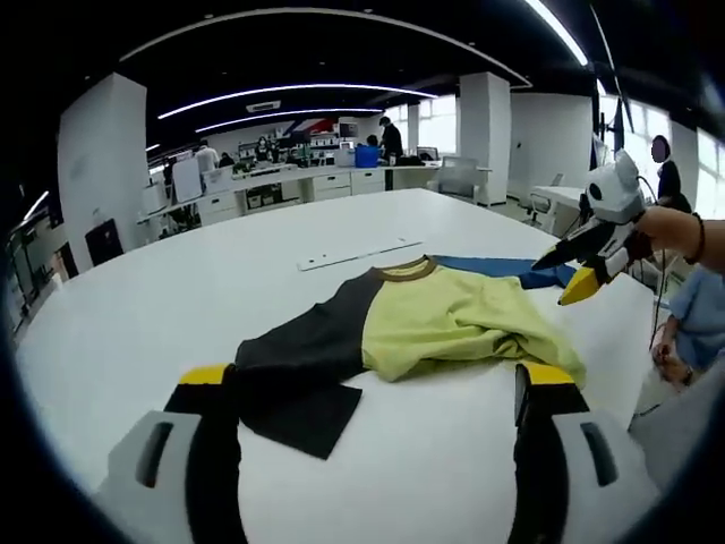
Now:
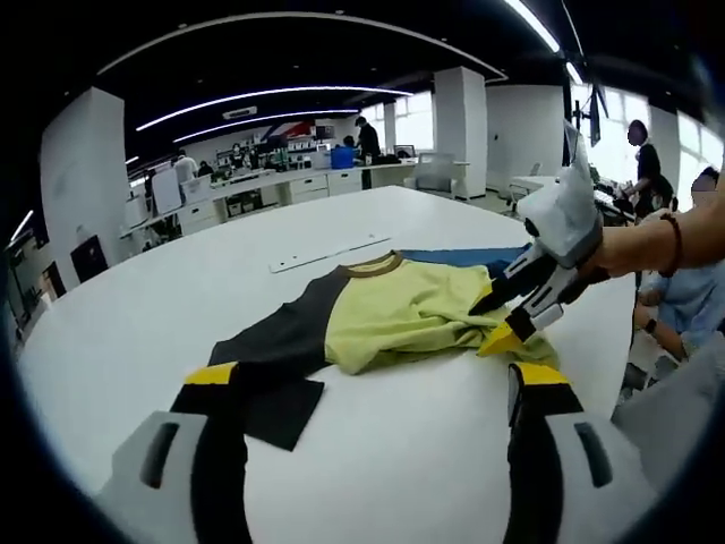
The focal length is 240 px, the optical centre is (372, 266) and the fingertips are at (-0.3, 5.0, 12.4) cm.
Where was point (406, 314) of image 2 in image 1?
[443, 322]
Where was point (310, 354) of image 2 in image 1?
[346, 359]
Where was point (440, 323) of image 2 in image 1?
[478, 332]
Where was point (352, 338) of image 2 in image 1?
[390, 344]
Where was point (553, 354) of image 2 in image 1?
[581, 368]
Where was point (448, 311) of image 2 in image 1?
[485, 321]
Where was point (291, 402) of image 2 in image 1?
[323, 409]
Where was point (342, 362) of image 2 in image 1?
[381, 368]
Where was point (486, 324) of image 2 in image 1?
[524, 333]
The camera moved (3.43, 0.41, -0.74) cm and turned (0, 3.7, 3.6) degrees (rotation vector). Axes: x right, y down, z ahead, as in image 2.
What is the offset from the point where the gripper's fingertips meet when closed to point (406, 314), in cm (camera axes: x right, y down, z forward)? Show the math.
Match in image 1: (443, 322)
Lens distortion: too large to triangulate
Depth ≈ 32.5 cm
Right of the camera ≈ 4.6 cm
Down from the camera ≈ 6.7 cm
From the fingertips = (right, down, depth) - fingertips = (4.6, 6.7, 32.5) - (-0.3, 5.0, 12.4) = (4.9, 1.7, 20.1) cm
Between the fingers? no
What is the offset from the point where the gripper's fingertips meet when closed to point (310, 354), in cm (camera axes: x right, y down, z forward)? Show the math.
Match in image 1: (346, 359)
Lens distortion: too large to triangulate
Depth ≈ 26.7 cm
Right of the camera ≈ -7.4 cm
Down from the camera ≈ 10.5 cm
From the fingertips = (right, down, depth) - fingertips = (-7.4, 10.5, 26.7) - (-0.3, 5.0, 12.4) = (-7.1, 5.5, 14.3) cm
Between the fingers? no
